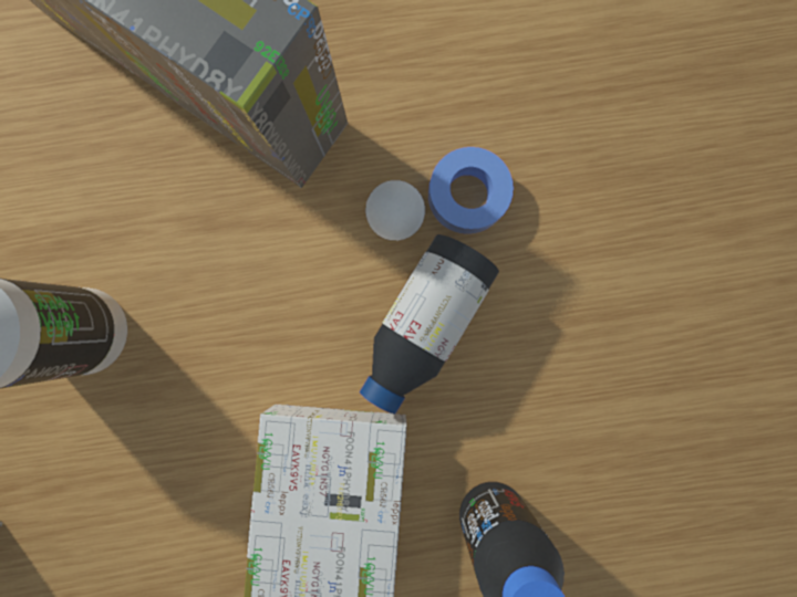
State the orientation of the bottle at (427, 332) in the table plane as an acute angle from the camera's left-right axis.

59°.

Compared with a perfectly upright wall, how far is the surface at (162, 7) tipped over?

90°.

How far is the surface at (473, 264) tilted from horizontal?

13°.

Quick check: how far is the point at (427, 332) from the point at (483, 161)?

13.7 centimetres.

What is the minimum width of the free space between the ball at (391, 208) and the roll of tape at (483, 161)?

0.7 centimetres.

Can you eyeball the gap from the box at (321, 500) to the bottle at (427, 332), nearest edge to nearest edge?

0.5 centimetres.

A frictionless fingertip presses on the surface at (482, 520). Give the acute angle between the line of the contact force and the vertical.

90°.

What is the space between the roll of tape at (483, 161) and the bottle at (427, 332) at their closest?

1.5 centimetres.

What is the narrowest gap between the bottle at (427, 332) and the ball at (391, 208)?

1.4 centimetres.

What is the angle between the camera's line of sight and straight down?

3°.

